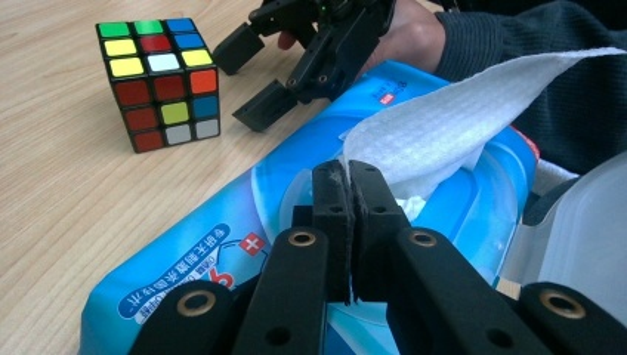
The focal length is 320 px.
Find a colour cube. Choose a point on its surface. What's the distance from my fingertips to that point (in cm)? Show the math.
Where the fingertips would meet: at (340, 199), depth ≈ 11.4 cm
Colour cube: at (161, 70), depth ≈ 17.2 cm
Forward = object depth - fingertip depth = 17.2 - 11.4 = 5.8 cm
Right of the fingertips ≈ -9.1 cm
Down from the fingertips ≈ -6.5 cm
Total distance = √(forward² + right² + down²) = √(5.8² + (-9.1)² + (-6.5)²) = 12.6 cm
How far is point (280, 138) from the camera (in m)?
0.236
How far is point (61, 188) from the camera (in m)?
0.180
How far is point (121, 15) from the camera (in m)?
0.293
